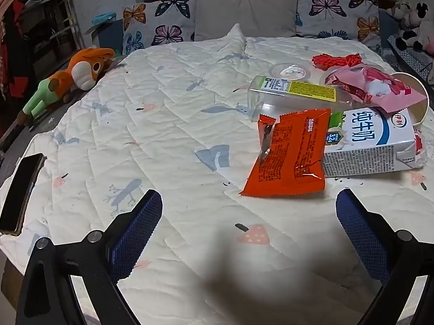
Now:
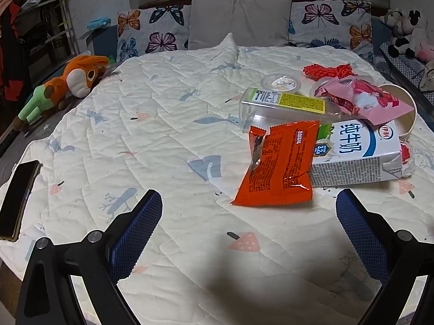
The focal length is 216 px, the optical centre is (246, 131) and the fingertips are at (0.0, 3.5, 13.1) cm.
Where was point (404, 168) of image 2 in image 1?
[417, 159]
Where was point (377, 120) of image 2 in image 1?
[390, 107]
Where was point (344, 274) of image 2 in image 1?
[356, 268]
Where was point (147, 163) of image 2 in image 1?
[153, 154]
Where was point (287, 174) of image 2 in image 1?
[299, 163]
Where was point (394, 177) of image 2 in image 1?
[407, 166]
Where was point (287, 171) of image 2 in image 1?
[298, 159]
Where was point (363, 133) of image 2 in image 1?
[376, 121]
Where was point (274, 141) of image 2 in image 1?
[284, 129]
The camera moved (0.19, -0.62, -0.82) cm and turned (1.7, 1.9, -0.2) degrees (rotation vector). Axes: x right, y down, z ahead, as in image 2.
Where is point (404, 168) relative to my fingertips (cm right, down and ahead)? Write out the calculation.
Same point in image 1: (417, 159)
Lens distortion: too large to triangulate
Depth ~ 20.5 cm
Right of the camera ~ 19.0 cm
Down from the camera ~ 4.6 cm
From the fingertips = (right, down, depth) - fingertips = (19.0, 4.6, 20.5) - (0.0, 3.5, 13.1) = (19.0, 1.1, 7.4) cm
Would the fingertips close on that exact spot? no
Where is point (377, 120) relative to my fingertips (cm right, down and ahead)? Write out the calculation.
Same point in image 1: (390, 107)
Lens distortion: too large to triangulate
Depth ~ 18.9 cm
Right of the camera ~ 13.2 cm
Down from the camera ~ -1.1 cm
From the fingertips = (right, down, depth) - fingertips = (13.2, -1.1, 18.9) - (0.0, 3.5, 13.1) = (13.2, -4.6, 5.8) cm
Would the fingertips close on that exact spot? no
